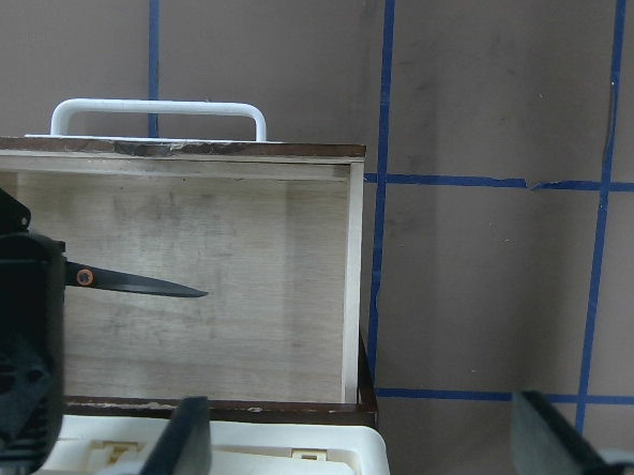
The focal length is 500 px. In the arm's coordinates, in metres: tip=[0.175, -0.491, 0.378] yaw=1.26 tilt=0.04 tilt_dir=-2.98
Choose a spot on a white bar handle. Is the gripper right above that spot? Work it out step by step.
White bar handle: pixel (72, 106)
Spot straight below the gripper: (341, 274)
Gap right in the image ~ -0.207 m
Gap up in the image ~ 0.138 m
Image right, in the arm's axes = (cos(yaw), sin(yaw)) = (cos(1.26), sin(1.26)) = (0.306, 0.952)
Image up, in the arm's axes = (-sin(yaw), cos(yaw)) = (-0.952, 0.306)
Move = gap right * image right + gap up * image up = -0.207 * (0.306, 0.952) + 0.138 * (-0.952, 0.306) = (-0.195, -0.155) m
New position = tip + move = (0.175, -0.491) + (-0.195, -0.155) = (-0.020, -0.646) m
Length of the move = sqrt((-0.195)**2 + (-0.155)**2) = 0.249 m
Lined up (within 0.02 m)? 0.249 >= 0.02, so no
